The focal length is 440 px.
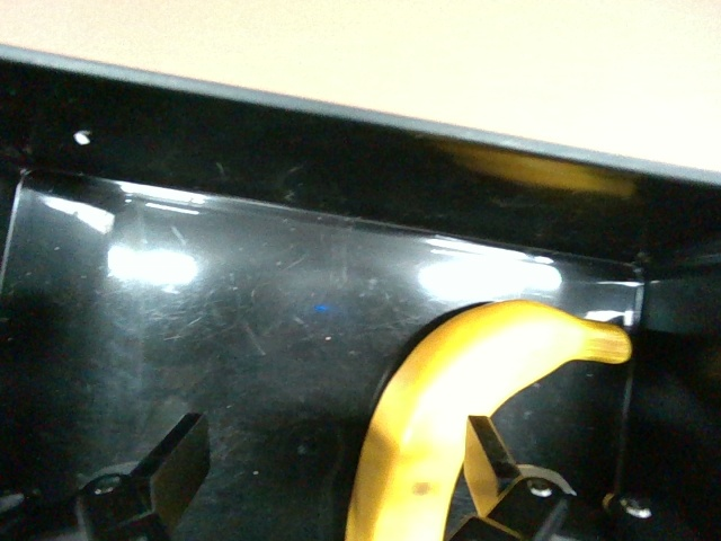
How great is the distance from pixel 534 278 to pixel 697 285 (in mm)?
65

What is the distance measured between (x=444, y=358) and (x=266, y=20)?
0.178 m

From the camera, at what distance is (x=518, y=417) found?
20.7cm

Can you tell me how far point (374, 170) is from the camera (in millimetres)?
155

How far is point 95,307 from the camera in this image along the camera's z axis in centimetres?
19.6

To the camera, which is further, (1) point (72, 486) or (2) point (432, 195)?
(1) point (72, 486)

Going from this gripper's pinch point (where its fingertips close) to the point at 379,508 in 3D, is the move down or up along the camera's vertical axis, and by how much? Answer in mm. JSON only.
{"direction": "down", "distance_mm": 27}

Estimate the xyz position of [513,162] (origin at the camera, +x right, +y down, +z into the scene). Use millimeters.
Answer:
(46, -35, 136)

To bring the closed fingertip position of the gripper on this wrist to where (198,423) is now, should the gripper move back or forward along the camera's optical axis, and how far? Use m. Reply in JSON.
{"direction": "back", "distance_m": 0.021}

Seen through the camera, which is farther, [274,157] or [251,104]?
[274,157]

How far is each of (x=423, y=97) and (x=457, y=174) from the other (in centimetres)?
8.2

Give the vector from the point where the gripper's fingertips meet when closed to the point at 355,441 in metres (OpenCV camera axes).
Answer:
(0.006, 0.014, 0.037)

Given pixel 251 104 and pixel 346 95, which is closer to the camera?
pixel 251 104

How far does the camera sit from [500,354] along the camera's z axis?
0.174 metres

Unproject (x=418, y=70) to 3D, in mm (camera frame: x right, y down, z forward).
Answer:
(27, -100, 212)

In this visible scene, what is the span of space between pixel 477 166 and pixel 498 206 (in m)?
0.036

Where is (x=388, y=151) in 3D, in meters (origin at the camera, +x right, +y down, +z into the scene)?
(0.008, -0.039, 0.139)

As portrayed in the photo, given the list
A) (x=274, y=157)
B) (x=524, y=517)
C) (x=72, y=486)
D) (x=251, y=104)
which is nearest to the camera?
(x=524, y=517)

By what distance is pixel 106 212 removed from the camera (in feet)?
0.652

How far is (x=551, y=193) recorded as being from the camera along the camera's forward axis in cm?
15.4

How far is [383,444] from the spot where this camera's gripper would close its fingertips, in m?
0.022

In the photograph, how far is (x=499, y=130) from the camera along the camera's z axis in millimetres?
214

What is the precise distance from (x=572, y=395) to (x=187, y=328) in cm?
18.5

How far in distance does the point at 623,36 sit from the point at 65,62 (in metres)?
0.246

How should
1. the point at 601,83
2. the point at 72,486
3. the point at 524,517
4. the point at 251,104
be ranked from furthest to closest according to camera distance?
the point at 601,83
the point at 72,486
the point at 251,104
the point at 524,517

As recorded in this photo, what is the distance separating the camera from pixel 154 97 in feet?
0.405

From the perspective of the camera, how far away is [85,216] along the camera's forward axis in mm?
198
